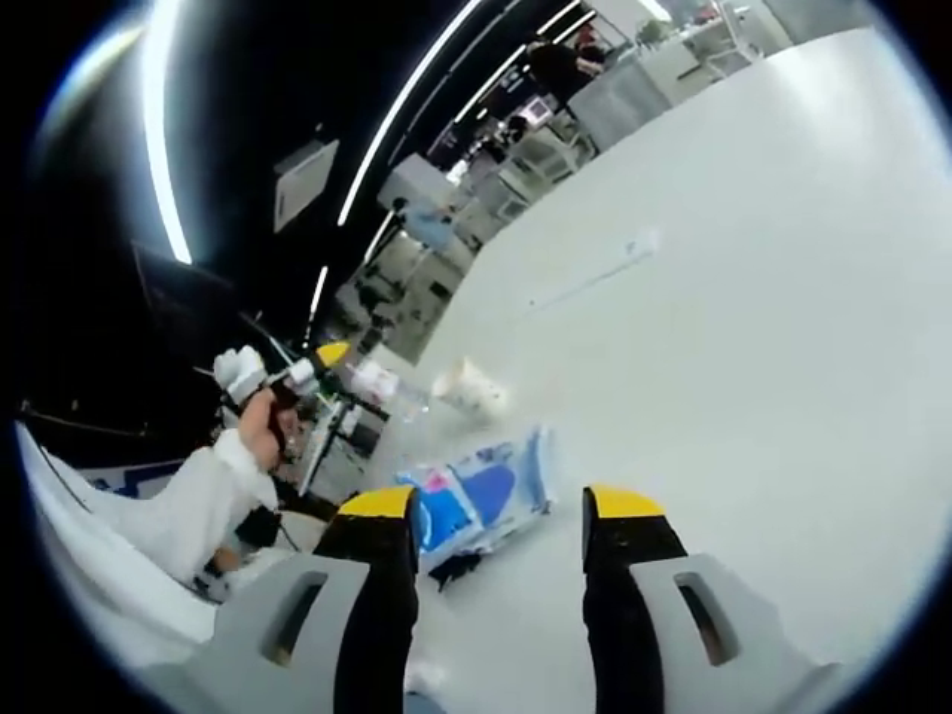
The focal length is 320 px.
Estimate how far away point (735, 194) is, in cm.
25.8
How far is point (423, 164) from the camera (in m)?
4.34
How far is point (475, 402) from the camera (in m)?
0.39
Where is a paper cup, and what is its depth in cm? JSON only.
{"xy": [464, 387], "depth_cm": 38.1}
